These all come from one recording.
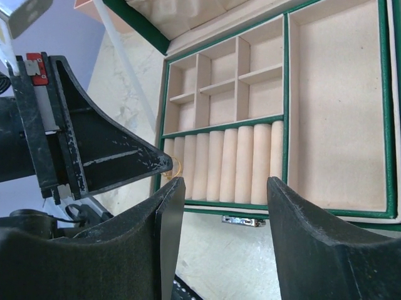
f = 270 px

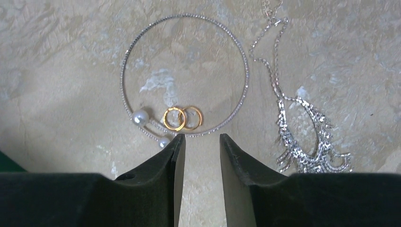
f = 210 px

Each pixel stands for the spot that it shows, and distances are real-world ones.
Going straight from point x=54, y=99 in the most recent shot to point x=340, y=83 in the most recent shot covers 0.26 meters.
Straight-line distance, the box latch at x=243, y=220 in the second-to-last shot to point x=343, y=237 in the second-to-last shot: 0.14 meters.
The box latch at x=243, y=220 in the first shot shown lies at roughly 0.20 meters from the camera.
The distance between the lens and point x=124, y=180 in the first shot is 0.22 meters.
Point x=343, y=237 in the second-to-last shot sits 0.06 meters from the camera.
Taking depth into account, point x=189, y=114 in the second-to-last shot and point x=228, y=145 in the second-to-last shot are 0.08 meters apart.
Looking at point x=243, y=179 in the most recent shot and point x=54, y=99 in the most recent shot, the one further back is point x=54, y=99 in the most recent shot.
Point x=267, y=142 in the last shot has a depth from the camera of 0.19 meters.
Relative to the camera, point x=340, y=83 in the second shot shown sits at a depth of 0.17 meters.
